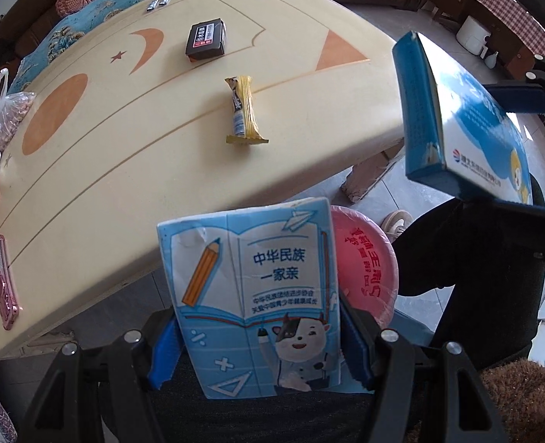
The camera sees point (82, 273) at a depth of 0.206 m.
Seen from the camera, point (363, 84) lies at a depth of 0.263 m.
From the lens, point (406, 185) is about 0.726 m away.
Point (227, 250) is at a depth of 0.079 m.
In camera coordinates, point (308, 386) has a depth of 0.084 m.
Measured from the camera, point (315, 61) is 0.275 m away.
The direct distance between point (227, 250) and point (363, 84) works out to 0.300 m.
